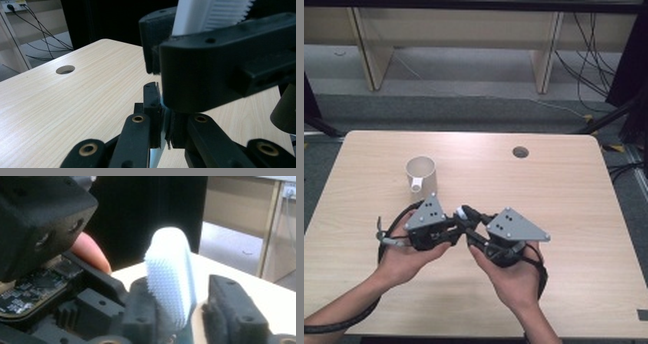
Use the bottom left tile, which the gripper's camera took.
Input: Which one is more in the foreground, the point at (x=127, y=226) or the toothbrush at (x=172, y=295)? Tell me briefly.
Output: The closer one is the toothbrush at (x=172, y=295).
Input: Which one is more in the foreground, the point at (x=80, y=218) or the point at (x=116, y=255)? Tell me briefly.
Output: The closer one is the point at (x=80, y=218).
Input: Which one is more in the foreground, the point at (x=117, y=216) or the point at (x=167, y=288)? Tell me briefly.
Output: The closer one is the point at (x=167, y=288).
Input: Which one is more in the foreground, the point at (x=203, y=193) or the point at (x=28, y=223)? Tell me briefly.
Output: The closer one is the point at (x=28, y=223).
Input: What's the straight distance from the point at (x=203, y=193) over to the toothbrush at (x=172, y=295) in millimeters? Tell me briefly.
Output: About 1244 millimetres, straight-line.
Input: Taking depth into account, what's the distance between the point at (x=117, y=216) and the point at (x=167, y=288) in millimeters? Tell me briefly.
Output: My estimate is 1233 millimetres.
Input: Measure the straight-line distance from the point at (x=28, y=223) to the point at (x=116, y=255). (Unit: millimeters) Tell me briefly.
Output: It's about 1280 millimetres.
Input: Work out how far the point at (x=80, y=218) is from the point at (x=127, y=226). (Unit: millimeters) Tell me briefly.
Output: Somewhere around 1247 millimetres.
